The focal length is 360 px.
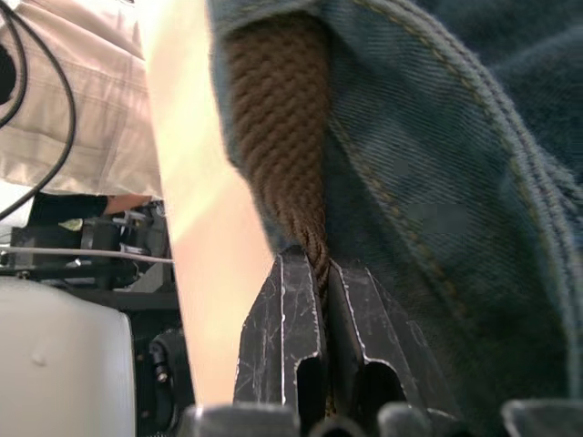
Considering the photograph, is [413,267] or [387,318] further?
[413,267]

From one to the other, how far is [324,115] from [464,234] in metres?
0.050

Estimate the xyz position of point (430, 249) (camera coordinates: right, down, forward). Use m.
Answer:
(0.035, 0.009, 0.091)

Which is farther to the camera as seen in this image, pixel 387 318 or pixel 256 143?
pixel 256 143

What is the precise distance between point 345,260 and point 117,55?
1.976 ft

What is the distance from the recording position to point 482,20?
0.086m

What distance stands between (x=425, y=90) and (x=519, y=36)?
0.024m

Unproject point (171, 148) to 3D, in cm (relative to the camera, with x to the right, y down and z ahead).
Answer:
(-9.8, -5.5, 29.3)

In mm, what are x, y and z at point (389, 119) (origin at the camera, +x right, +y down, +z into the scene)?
(27, -26, 96)

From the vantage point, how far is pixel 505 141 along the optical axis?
0.071 metres

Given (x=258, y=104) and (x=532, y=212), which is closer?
(x=532, y=212)

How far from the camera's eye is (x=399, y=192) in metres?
0.096

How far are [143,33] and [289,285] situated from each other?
0.438 metres

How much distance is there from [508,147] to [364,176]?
0.127 ft

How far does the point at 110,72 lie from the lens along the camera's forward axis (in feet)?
1.777

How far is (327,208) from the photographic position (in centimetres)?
10.7

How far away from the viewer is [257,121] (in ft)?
0.308

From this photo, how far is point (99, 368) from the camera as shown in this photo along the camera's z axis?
244 millimetres

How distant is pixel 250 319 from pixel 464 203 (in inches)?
2.24

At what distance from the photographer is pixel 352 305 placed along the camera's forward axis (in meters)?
0.069

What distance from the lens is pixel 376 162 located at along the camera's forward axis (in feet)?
0.327
